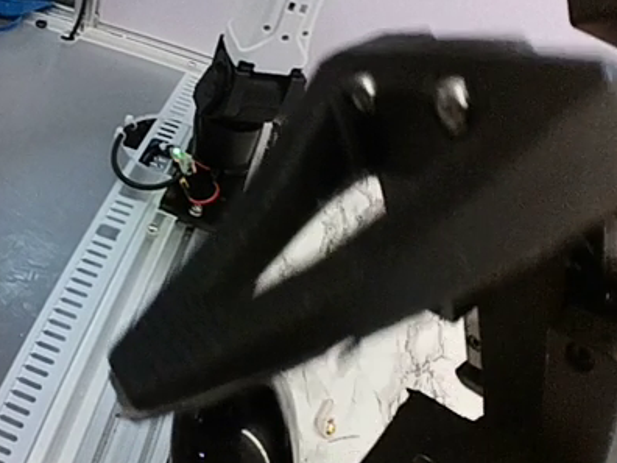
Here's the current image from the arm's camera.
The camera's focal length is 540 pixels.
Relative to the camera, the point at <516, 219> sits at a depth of 6.3 cm.
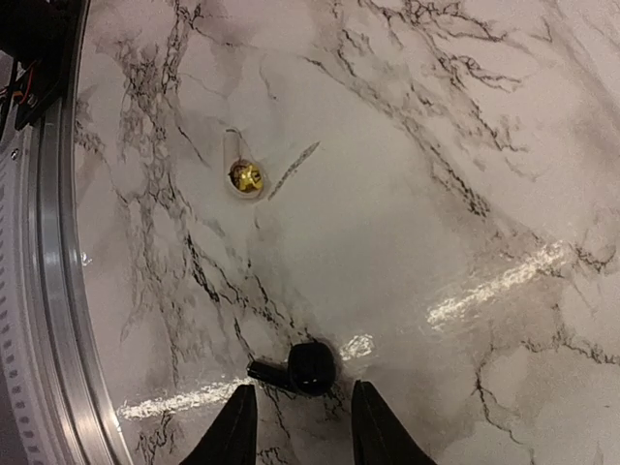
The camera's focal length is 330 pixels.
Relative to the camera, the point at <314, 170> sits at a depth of 12.2 cm.
